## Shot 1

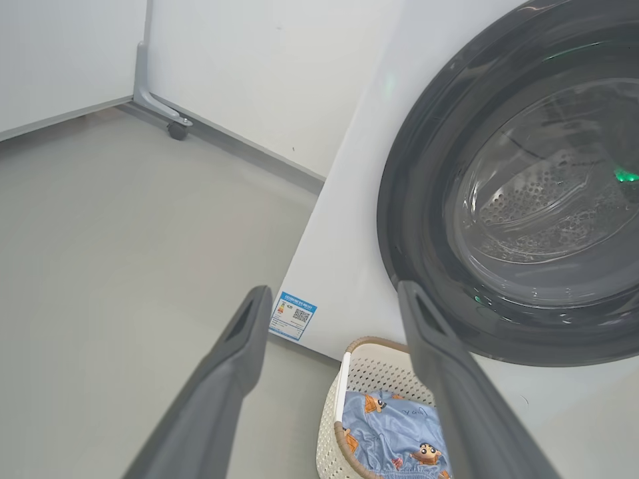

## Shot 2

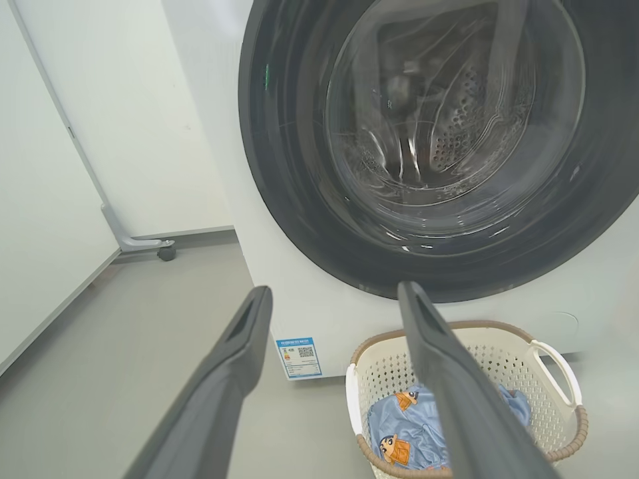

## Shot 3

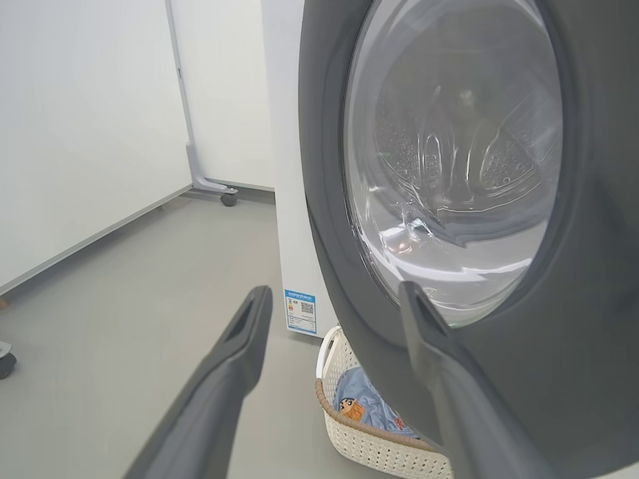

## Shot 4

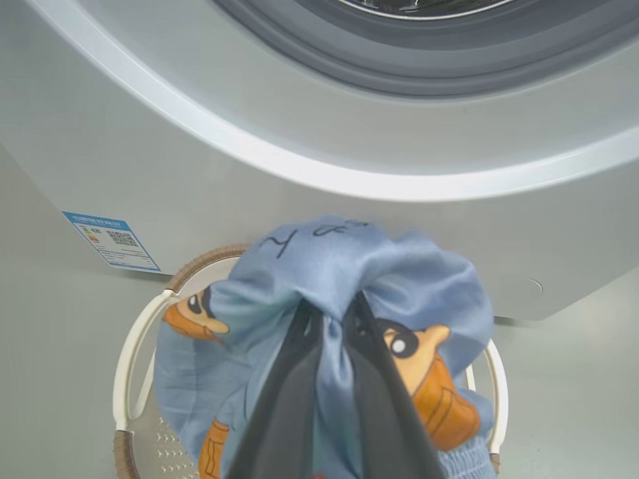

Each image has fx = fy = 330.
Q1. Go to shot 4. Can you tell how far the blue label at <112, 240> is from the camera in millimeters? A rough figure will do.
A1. 354 millimeters

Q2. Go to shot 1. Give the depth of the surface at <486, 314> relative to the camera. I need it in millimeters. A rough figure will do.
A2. 458 millimeters

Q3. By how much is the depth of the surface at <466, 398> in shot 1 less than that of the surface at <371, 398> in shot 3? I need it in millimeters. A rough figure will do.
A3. 447 millimeters

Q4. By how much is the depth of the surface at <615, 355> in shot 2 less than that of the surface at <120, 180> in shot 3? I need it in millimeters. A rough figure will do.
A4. 398 millimeters

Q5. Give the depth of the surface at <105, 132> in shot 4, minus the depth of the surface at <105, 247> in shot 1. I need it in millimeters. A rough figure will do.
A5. -411 millimeters

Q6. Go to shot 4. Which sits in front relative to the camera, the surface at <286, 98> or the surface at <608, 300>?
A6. the surface at <286, 98>

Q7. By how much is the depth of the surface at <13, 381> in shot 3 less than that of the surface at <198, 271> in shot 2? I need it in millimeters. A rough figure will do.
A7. 431 millimeters

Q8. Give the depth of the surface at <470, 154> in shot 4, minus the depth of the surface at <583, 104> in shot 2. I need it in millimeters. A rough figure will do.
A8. -105 millimeters

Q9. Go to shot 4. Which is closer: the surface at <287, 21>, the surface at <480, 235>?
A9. the surface at <287, 21>

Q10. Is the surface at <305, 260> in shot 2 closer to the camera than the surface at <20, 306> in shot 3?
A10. yep

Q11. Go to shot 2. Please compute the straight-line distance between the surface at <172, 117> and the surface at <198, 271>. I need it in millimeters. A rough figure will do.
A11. 459 millimeters

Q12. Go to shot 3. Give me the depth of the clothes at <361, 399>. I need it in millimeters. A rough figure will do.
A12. 526 millimeters

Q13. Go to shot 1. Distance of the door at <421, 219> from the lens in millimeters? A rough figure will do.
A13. 412 millimeters

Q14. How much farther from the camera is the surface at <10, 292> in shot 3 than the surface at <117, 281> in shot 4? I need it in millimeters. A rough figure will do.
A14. 393 millimeters

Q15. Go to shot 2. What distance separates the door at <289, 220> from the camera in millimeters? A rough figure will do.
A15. 424 millimeters

